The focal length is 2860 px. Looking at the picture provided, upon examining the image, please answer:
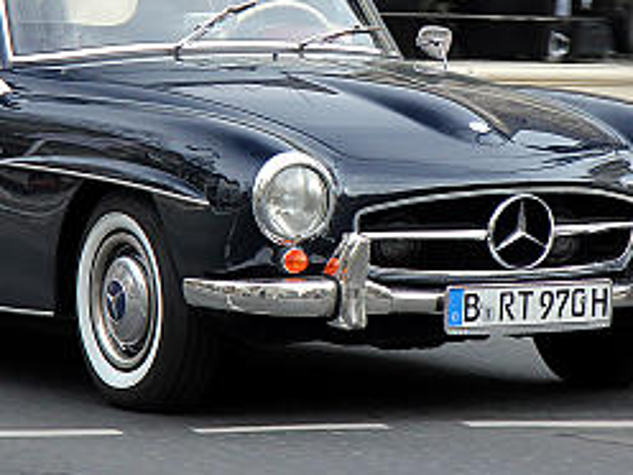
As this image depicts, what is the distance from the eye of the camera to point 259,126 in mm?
8100

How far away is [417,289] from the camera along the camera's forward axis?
26.4 feet

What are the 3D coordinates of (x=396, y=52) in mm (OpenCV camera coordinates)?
(271, -624, 9633)

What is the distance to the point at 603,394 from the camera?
902cm

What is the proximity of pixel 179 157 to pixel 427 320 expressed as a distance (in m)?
0.84

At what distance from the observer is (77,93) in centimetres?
870

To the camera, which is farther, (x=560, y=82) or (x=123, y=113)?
(x=560, y=82)

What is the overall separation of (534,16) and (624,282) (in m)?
9.65

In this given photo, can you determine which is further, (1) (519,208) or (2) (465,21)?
(2) (465,21)

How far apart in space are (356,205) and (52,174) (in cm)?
109

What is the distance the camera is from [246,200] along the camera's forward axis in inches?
311

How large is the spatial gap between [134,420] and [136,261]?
46cm

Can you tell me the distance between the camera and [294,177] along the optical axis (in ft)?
25.9

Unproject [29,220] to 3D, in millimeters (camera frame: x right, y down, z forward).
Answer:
(-868, -50, 8674)

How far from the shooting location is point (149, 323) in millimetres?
8276

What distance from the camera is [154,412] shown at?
8369mm

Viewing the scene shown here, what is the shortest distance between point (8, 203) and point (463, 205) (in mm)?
1499

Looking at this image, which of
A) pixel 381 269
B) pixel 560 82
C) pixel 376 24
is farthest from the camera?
pixel 560 82

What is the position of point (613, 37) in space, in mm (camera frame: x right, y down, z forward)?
(1860, -1253, 17851)

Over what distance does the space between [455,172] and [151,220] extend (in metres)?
0.88

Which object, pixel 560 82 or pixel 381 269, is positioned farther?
pixel 560 82

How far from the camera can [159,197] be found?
8.13 metres

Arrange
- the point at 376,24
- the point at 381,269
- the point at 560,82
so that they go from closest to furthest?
the point at 381,269, the point at 376,24, the point at 560,82
